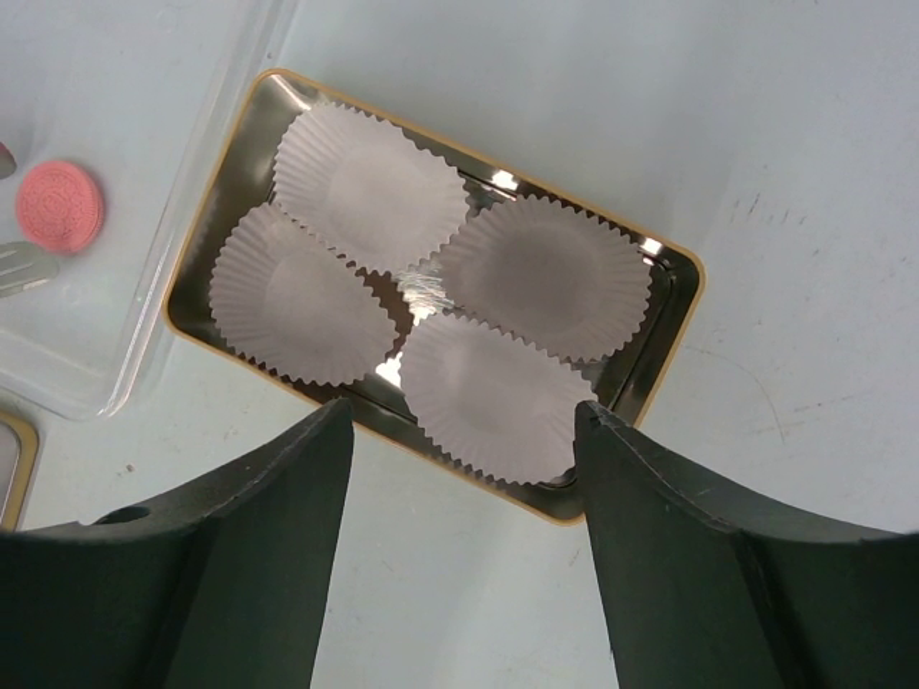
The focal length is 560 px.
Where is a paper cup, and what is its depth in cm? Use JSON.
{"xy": [292, 309], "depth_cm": 25.0}
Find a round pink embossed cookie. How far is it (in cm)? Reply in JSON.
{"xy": [59, 200], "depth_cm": 28.0}
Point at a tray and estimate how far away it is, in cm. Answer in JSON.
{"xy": [626, 376], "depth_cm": 22.8}
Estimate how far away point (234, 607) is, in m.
0.075
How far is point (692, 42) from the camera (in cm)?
24.3
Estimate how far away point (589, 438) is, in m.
0.130
